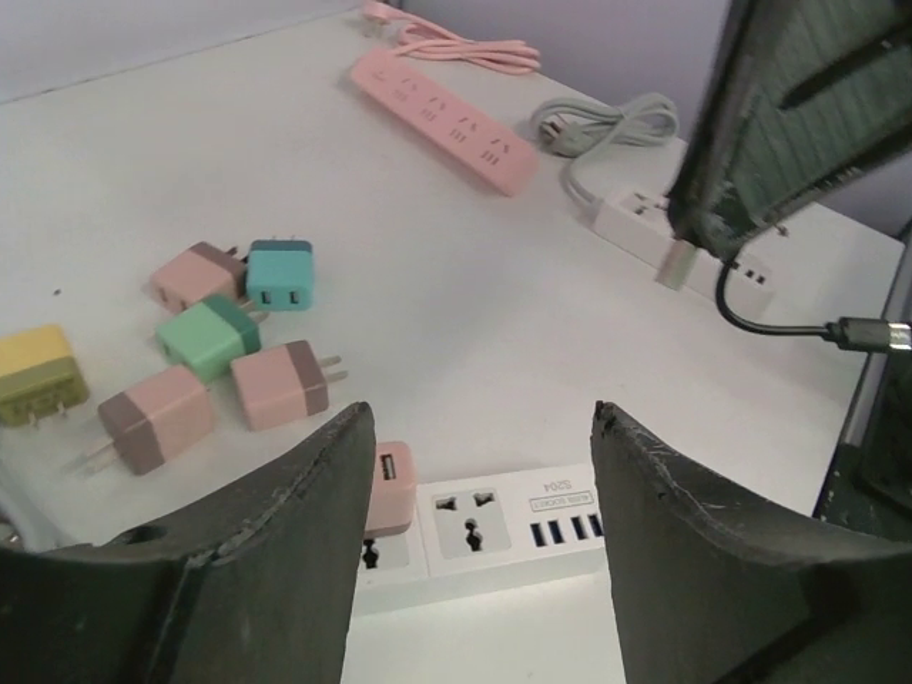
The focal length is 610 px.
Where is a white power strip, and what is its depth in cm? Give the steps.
Position in the image: (505, 533)
Edges: (462, 480), (482, 592)
Size in pixels = √((482 − 462)² + (592 − 480)²) = 114 px
Physical size ≈ 5.5 cm
Distance = focal length × physical size / size in pixels = 610 × 5.5 / 114 = 29.4 cm
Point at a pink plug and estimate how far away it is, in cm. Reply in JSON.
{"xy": [395, 480], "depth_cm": 25.6}
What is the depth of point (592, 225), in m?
0.54
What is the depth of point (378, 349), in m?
0.40
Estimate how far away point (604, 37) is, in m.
0.72
